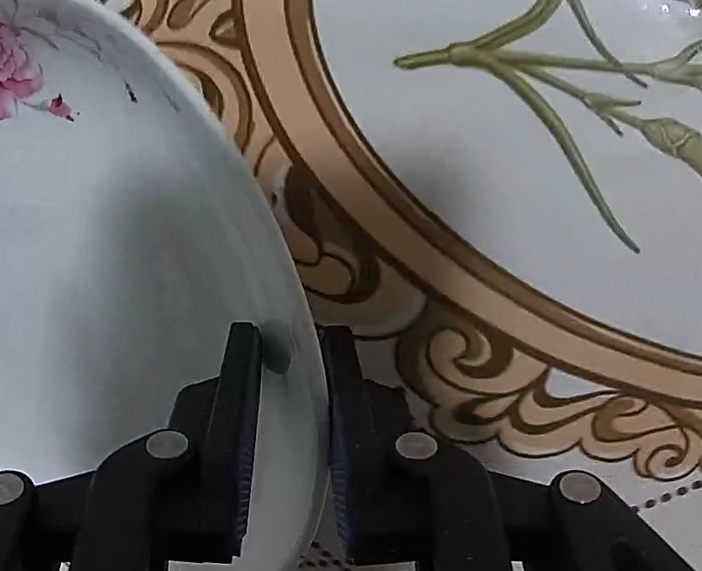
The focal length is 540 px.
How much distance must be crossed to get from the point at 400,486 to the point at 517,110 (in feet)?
0.256

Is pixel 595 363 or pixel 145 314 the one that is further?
pixel 145 314

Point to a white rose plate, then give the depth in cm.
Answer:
[83, 240], 13.7 cm

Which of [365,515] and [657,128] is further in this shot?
[657,128]

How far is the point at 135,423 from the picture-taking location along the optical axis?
14.8cm

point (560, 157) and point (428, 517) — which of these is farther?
point (560, 157)

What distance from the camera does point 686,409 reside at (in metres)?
0.114

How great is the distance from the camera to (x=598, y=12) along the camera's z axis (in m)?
0.095

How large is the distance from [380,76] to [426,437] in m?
0.076

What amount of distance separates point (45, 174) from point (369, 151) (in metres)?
0.091

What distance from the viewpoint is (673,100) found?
0.096m

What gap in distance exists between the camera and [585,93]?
10.1 centimetres

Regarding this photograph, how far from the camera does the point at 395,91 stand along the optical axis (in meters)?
0.112

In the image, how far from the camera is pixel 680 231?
10.4cm

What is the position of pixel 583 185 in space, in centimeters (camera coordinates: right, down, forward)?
(5.1, -2.0, 10.7)

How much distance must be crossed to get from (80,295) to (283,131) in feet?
0.255

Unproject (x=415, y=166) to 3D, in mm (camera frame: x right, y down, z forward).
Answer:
(14, -26, 117)

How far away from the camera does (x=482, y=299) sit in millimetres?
121

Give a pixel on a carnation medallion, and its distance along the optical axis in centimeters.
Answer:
[639,46], 9.4 centimeters
